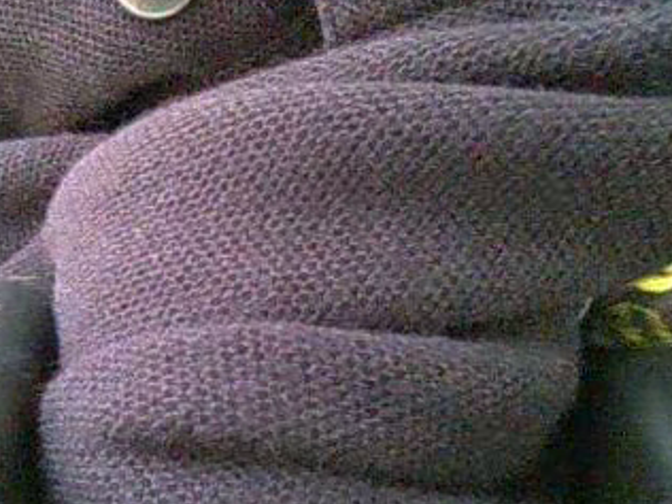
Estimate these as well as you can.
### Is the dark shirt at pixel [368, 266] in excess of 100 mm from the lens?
No

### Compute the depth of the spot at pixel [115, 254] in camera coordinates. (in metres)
Approximately 0.071 m

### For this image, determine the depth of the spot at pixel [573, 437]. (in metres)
Approximately 0.084 m

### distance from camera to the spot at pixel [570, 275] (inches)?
Approximately 2.8 in

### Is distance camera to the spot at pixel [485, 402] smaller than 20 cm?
Yes

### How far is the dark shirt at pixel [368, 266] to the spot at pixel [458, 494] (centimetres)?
Approximately 1.9 cm

